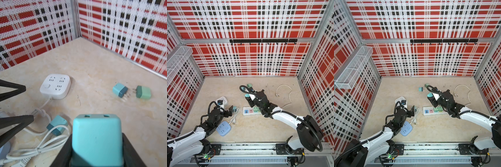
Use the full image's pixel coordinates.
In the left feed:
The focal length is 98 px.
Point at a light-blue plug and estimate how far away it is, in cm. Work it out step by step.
Pixel: (96, 139)
Opposite edges: (72, 144), (122, 144)
Size in the image = 122 − 72 = 50 px
Physical size ≈ 3.9 cm
Depth = focal length × physical size / size in the image = 98 × 3.9 / 50 = 7.6 cm
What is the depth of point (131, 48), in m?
0.541
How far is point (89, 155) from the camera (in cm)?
7.2
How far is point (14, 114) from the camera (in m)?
0.328
